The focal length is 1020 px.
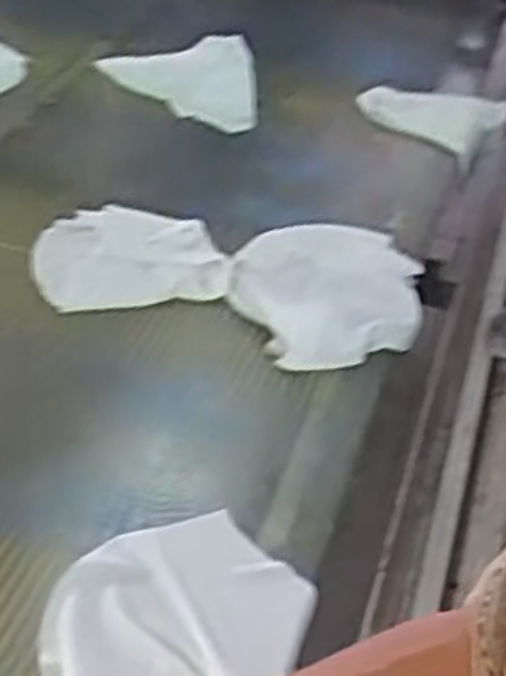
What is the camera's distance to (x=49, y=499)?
76.5cm

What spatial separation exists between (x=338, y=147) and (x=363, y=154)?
0.037 meters

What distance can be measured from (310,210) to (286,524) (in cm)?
51.5

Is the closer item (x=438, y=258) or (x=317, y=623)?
(x=317, y=623)

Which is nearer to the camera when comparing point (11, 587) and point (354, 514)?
point (11, 587)

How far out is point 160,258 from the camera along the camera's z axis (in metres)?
1.056

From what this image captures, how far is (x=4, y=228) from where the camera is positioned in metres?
1.101

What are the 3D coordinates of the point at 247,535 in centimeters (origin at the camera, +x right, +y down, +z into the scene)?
(-0.3, 14.8, 76.0)

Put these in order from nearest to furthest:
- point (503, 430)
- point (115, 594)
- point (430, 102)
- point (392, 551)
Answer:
1. point (115, 594)
2. point (392, 551)
3. point (503, 430)
4. point (430, 102)

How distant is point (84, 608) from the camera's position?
2.161 feet

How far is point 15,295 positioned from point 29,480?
0.918ft

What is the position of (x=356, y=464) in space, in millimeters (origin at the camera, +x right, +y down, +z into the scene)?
(85, 103, 840)

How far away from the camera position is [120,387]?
881mm

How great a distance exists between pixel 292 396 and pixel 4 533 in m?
0.297

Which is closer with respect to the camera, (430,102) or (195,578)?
(195,578)

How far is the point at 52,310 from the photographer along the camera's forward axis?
0.982 meters

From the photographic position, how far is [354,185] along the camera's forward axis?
1.306 meters

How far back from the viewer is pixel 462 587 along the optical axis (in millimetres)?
729

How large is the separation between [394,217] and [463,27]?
772 mm

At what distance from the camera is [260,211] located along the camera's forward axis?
46.17 inches

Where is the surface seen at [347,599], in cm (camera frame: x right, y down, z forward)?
(6.8, 18.6, 71.8)

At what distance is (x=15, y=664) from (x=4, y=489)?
0.171m

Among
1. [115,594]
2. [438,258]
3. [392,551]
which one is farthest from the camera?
[438,258]
